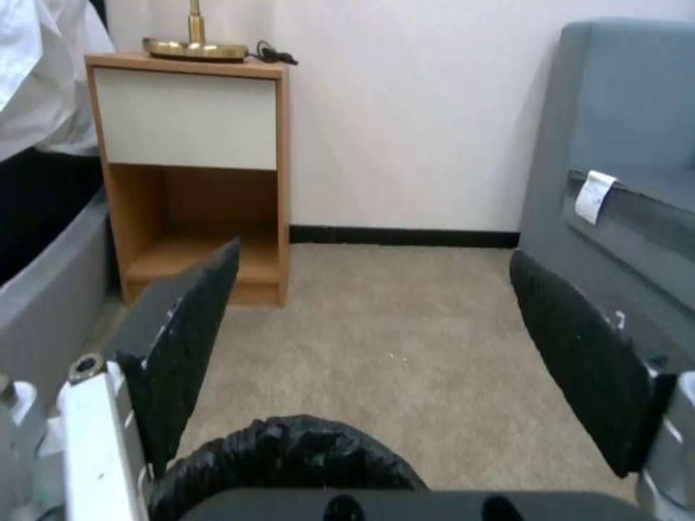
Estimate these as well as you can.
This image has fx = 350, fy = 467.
Can you tell how far pixel 226,212 is from the camera? (in metres) Roughly is fine.
=> 1.13 m
In this picture, how far from the camera is pixel 394,260? (in metres) Roughly is fine.
=> 1.16 m
How far does the camera sit from pixel 543,464? (in metres) Roughly is fine.
=> 0.61 m
Find the distance between pixel 177,179 and the camera. (in metres) Roughly is fine.
=> 1.08 m
